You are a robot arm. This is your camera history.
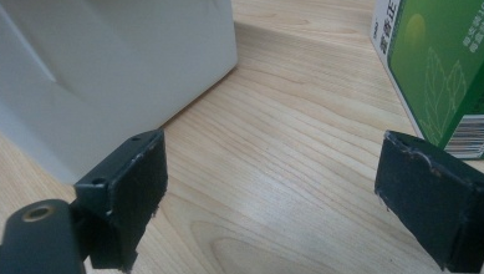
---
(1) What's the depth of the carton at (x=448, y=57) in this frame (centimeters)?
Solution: 12.5 cm
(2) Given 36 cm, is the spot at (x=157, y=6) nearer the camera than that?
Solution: yes
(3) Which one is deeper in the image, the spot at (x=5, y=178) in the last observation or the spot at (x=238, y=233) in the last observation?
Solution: the spot at (x=5, y=178) in the last observation
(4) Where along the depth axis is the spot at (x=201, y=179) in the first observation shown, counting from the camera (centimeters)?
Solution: 15.9 cm
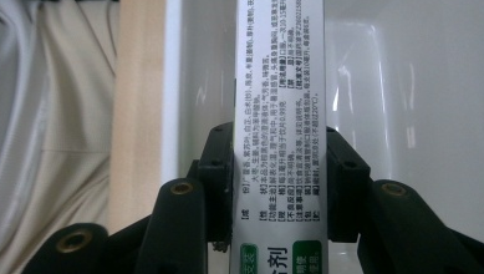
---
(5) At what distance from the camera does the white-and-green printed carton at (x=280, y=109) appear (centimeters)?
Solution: 8.7 cm
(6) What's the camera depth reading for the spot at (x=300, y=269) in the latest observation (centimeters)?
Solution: 7.8 cm
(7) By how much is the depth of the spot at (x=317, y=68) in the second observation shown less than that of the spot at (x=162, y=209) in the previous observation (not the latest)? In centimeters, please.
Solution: 6.0 cm
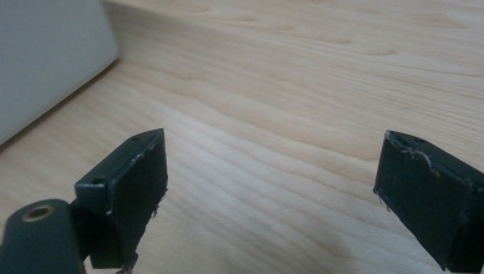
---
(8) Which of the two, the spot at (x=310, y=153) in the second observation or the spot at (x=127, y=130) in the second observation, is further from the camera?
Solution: the spot at (x=127, y=130) in the second observation
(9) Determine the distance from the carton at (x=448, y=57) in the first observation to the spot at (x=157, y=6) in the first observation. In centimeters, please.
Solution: 15.1 cm
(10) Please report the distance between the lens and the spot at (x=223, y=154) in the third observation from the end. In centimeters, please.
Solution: 16.9 cm
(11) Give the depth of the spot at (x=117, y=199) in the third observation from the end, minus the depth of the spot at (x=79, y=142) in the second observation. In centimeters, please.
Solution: -21.5 cm
